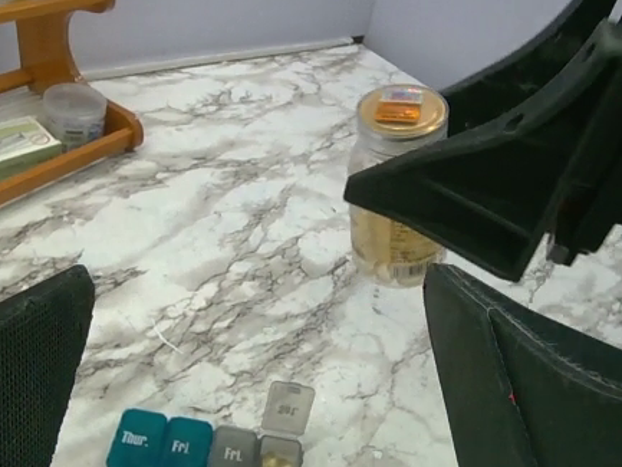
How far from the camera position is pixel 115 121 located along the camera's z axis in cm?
57.0

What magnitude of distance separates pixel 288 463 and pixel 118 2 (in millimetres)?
592

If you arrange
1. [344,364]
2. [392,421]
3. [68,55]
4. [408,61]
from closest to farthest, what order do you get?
[392,421] < [344,364] < [68,55] < [408,61]

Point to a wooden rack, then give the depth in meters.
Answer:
(35,43), 0.591 meters

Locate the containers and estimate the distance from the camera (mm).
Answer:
[211,456], 340 mm

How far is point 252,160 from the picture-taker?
2.040 feet

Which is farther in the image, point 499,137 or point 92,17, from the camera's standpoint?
point 92,17

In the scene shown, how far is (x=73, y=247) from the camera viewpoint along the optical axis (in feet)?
1.540

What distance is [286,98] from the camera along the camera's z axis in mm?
748

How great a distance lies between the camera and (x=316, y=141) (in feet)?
2.239

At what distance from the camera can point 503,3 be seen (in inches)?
31.03

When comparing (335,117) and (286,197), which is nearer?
(286,197)

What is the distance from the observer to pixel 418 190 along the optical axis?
23.0cm

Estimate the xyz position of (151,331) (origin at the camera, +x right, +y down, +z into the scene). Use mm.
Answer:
(-121, 74, 425)

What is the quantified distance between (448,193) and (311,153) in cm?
44.7

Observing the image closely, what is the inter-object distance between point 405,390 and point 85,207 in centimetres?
32.2

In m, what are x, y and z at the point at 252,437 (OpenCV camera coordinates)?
(-0.037, 0.127, 0.355)

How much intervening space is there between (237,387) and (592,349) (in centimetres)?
34.1

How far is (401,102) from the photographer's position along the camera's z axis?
0.785 feet
